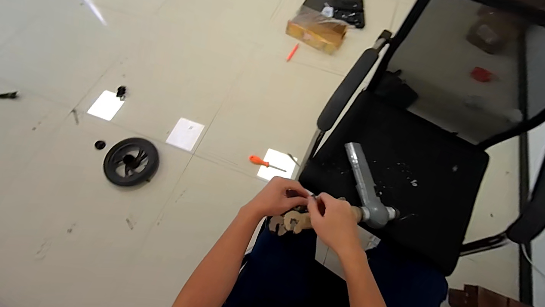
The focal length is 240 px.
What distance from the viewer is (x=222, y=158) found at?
1273 mm

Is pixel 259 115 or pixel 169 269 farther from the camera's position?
pixel 259 115

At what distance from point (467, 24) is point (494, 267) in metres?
1.45

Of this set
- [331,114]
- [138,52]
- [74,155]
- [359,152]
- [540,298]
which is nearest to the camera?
[331,114]

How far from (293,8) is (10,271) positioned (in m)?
2.12

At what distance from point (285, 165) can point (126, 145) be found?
33.01 inches

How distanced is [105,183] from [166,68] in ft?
2.44

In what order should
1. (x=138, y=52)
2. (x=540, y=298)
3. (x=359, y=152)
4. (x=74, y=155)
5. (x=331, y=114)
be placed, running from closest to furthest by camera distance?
(x=331, y=114) → (x=359, y=152) → (x=540, y=298) → (x=74, y=155) → (x=138, y=52)

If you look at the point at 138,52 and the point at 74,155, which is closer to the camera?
the point at 74,155

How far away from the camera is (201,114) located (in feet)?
4.70

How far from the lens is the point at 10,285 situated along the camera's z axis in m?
1.01

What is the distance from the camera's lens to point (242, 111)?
1313 mm

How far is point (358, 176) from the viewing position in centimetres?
70.4

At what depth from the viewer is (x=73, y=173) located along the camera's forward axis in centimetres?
121.3

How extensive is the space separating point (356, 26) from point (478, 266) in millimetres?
1514

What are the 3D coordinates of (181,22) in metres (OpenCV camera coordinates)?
(-0.540, -0.773, 1.422)

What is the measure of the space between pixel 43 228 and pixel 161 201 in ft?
1.75

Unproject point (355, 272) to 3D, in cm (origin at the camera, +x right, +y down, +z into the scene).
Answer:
(13.8, 19.8, 40.1)

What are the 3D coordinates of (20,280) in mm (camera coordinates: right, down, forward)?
(-1073, 542, 1025)

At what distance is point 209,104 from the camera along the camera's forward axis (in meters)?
1.43

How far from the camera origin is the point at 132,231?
1.11m

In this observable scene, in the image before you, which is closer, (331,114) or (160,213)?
(331,114)

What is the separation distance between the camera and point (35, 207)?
1.17 metres
